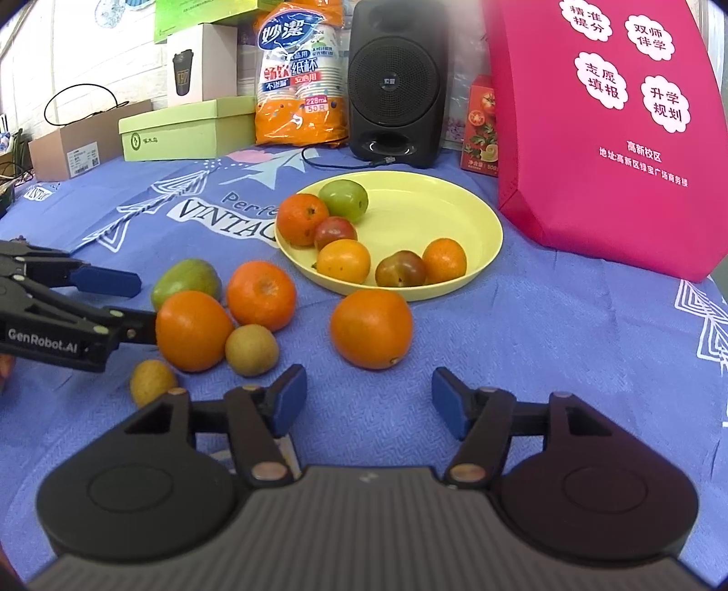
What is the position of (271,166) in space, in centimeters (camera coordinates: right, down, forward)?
(-12.6, -16.5, 41.5)

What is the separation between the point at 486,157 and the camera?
379 mm

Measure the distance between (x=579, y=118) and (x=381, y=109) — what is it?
0.238 meters

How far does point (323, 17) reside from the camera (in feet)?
1.282

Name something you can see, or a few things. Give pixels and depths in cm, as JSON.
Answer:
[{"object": "plate", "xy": [464, 214], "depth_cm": 30.1}]

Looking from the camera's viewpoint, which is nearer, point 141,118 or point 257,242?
point 257,242

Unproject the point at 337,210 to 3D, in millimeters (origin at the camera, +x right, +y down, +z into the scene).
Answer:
(-23, -66, 268)

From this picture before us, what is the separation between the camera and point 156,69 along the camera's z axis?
55.3cm

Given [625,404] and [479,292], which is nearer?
[625,404]

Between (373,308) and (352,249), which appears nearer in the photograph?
(373,308)

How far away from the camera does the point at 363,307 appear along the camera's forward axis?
0.165 metres

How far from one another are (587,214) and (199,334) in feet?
1.001

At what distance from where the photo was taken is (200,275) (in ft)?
0.623

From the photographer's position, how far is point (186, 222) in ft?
0.953

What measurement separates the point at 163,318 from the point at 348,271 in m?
0.115

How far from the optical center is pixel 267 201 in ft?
1.111

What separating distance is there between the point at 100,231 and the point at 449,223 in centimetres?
36.7

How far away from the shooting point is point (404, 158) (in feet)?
1.336
